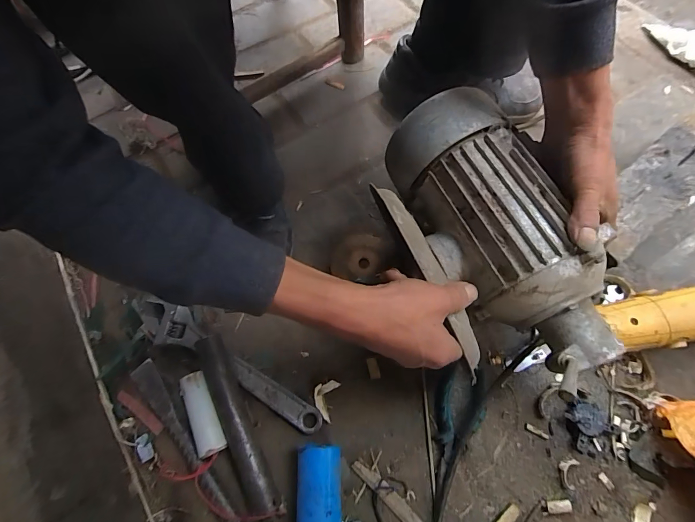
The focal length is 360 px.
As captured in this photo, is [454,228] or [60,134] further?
[454,228]

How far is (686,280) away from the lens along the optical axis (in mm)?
518

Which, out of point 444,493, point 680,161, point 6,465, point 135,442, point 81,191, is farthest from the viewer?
point 680,161

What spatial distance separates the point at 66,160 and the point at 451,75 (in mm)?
570

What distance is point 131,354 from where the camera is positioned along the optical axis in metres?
0.496

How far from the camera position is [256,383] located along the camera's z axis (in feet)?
1.534

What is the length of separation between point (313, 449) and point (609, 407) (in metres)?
0.360

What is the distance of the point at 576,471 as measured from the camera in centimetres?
43.0

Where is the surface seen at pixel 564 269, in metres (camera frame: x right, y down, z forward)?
(0.198, 0.007, 0.332)

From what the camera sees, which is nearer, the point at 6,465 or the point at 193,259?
the point at 193,259

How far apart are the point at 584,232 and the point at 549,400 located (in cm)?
23.8

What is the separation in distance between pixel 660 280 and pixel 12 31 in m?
0.711

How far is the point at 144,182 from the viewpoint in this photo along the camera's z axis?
0.234 metres

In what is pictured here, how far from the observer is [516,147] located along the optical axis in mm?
391

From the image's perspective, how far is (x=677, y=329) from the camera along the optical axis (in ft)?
1.407

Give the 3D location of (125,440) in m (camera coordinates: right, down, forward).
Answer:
(-0.282, 0.227, 0.451)

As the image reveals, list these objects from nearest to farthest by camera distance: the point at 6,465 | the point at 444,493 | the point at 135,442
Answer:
the point at 6,465 → the point at 444,493 → the point at 135,442

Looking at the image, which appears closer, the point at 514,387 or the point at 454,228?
the point at 454,228

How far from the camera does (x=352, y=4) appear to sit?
0.604m

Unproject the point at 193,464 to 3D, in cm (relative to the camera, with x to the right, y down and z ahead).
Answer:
(-18.3, 24.0, 42.5)

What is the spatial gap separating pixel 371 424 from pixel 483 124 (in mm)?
377

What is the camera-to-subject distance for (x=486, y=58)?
1.718ft

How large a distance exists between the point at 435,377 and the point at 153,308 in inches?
15.81
